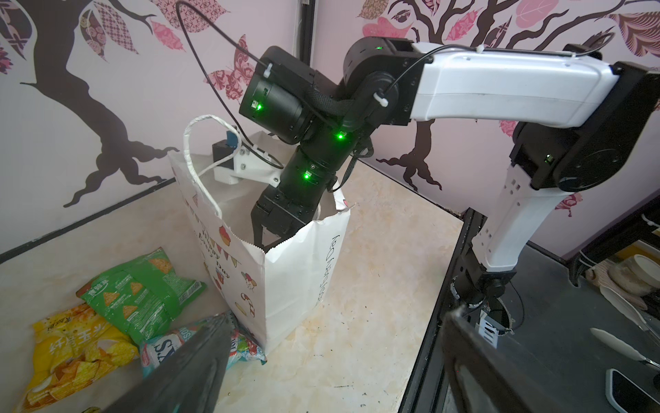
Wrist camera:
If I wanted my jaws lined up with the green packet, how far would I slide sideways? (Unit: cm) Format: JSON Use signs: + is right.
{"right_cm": -32.1}

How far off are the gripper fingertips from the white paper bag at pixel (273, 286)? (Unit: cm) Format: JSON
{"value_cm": 17.2}

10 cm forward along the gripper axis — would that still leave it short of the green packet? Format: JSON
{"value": true}

